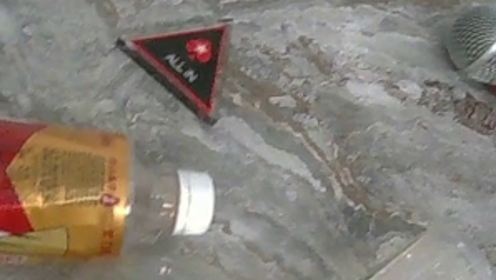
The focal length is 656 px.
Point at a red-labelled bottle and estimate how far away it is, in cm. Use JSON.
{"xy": [7, 194], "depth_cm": 25.0}
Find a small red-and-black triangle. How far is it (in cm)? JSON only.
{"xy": [181, 60], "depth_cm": 36.1}
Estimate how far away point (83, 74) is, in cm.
34.4
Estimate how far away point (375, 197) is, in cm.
38.4
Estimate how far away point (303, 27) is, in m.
0.413
